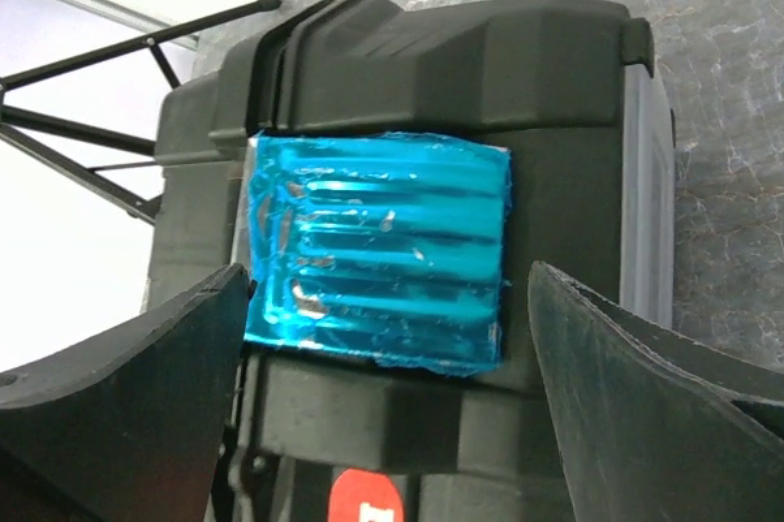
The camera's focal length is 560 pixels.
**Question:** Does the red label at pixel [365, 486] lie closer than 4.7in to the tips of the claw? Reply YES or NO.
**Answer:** YES.

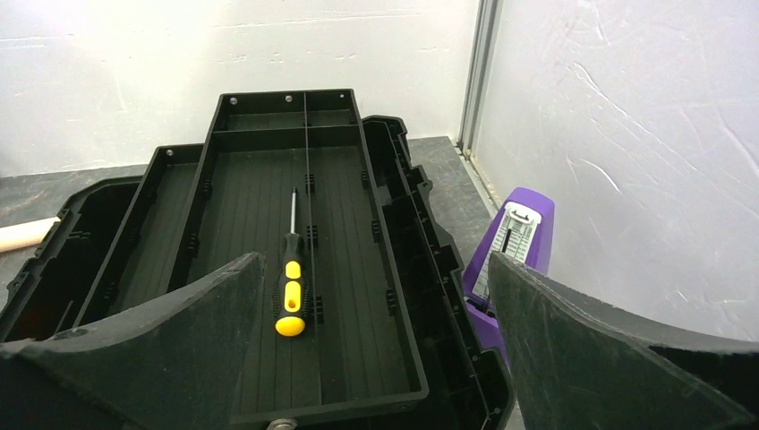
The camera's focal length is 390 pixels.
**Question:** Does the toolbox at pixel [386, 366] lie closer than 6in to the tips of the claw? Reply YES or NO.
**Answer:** YES.

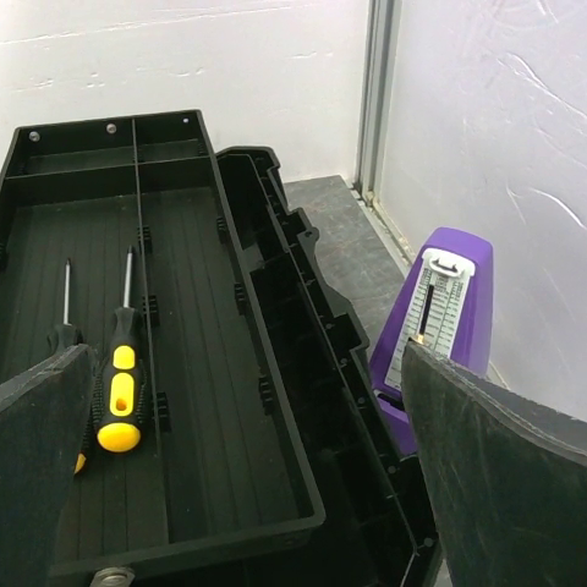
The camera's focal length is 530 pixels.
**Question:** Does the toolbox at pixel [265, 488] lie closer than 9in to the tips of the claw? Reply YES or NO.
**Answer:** YES.

